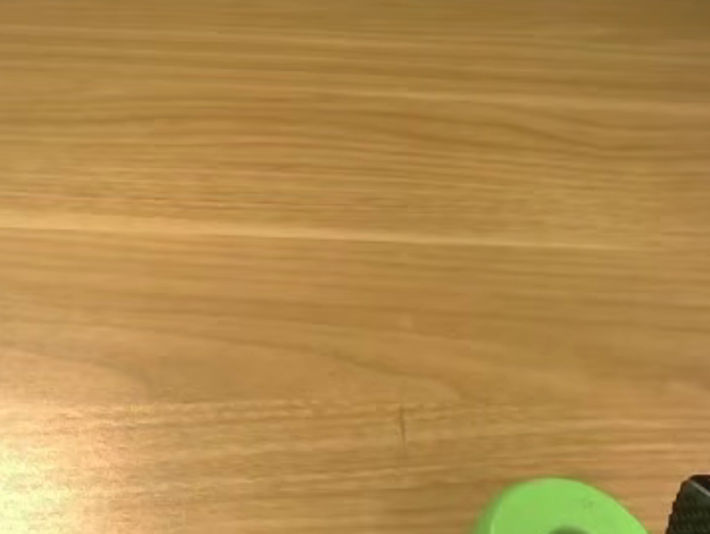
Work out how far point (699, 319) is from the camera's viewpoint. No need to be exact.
31 cm
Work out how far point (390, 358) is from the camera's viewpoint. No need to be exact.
27 cm
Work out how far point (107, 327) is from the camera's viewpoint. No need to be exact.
26 cm
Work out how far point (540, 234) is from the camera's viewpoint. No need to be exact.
33 cm
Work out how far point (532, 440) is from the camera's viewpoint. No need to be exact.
26 cm
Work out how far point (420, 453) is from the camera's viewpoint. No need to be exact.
25 cm
